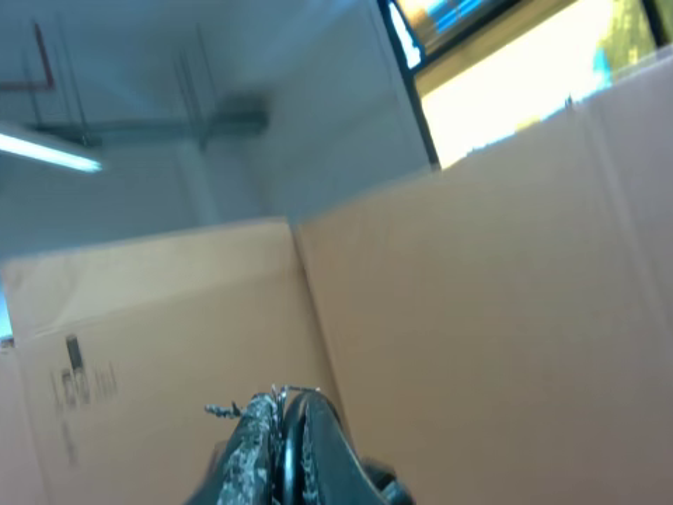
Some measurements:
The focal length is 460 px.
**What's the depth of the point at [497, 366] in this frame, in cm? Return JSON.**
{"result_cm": 74.3}

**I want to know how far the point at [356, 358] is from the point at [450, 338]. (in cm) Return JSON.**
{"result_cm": 28.2}

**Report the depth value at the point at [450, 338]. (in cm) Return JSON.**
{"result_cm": 80.7}

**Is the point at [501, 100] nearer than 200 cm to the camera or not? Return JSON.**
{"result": false}

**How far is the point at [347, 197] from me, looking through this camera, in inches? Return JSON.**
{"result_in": 153.3}

